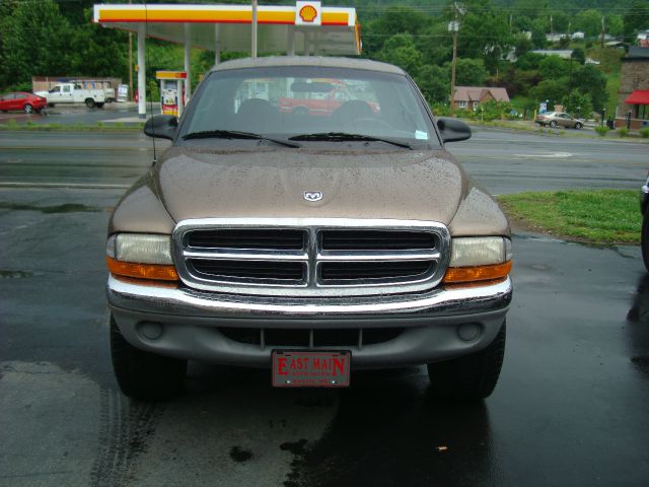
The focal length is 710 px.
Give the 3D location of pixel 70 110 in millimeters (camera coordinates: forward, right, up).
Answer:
(51656, -18563, 9745)

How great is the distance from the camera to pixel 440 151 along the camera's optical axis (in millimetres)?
4371

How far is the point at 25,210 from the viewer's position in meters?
9.65

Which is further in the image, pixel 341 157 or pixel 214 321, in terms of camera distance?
pixel 341 157

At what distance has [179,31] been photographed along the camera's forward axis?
39.3m

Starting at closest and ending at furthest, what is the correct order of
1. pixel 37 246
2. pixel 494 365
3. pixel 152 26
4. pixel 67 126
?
pixel 494 365 < pixel 37 246 < pixel 67 126 < pixel 152 26

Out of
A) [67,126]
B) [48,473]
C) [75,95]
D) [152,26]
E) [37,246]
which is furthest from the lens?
[75,95]

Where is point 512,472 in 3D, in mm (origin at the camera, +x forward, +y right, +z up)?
(3209, 854, -1038)

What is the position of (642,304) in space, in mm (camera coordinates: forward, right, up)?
(5863, 2637, -509)

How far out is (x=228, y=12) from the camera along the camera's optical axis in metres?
32.4

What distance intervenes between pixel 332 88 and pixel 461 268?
2.20m

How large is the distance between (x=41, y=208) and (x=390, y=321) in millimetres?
7939

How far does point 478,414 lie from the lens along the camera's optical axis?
12.4 feet

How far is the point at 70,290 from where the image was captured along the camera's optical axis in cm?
594

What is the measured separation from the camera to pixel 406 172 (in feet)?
12.2

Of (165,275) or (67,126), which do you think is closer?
(165,275)

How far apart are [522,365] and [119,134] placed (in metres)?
24.1

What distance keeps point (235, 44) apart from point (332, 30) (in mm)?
14102

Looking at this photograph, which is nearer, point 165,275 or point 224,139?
point 165,275

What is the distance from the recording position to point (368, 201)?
331 centimetres

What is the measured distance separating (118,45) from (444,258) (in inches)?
3008

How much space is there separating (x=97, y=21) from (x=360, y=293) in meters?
32.6

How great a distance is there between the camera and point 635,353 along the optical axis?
15.6 feet
